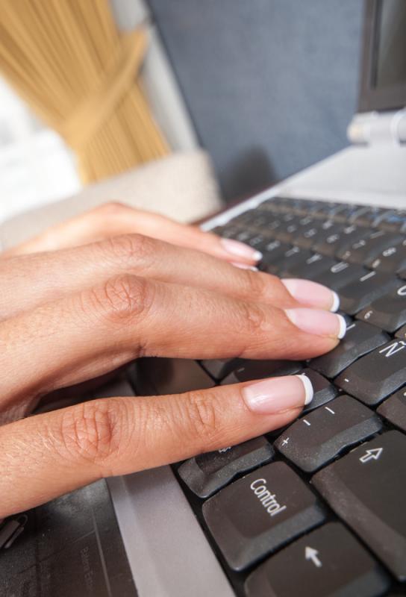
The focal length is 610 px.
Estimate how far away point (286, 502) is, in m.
0.09
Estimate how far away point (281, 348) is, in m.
0.12
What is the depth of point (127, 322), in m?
0.13
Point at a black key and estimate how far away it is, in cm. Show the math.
Pixel: (261, 514)
Edge pixels: (213, 536), (309, 489)
Size in pixels = sqrt((309 - 213)**2 + (536 - 489)**2) = 107 px
Actual size ~ 1.6 cm
Distance from the camera = focal length * actual size / size in pixels = 610 * 1.6 / 107 = 9.1 cm
